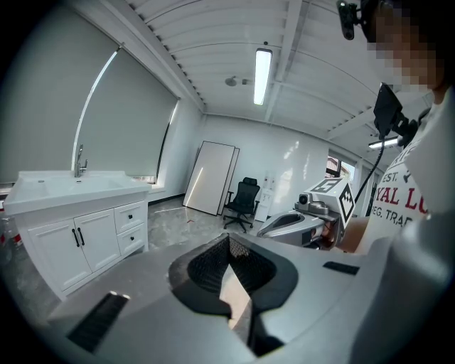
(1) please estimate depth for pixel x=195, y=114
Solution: Pixel x=195, y=114 sits about 2.90 metres away.
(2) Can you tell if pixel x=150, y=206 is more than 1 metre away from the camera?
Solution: yes
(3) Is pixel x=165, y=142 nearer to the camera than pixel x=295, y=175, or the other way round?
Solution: Pixel x=165, y=142 is closer.
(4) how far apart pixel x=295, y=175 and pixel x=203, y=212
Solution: They're about 2.79 metres apart.
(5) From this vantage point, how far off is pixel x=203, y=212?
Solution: Roughly 2.58 metres from the viewpoint.
